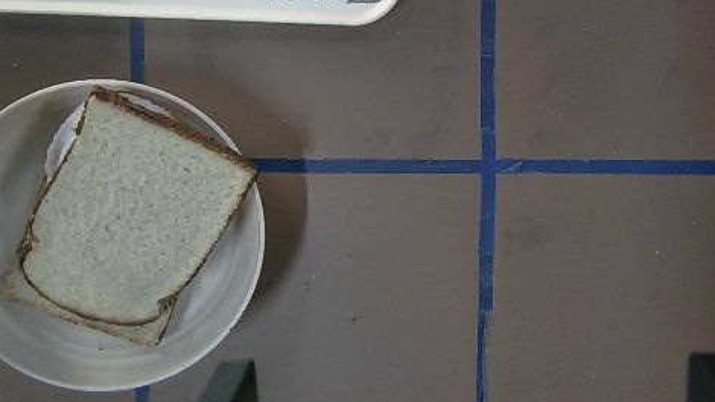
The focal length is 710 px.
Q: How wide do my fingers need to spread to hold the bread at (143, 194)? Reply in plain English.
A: Best guess: 109mm.
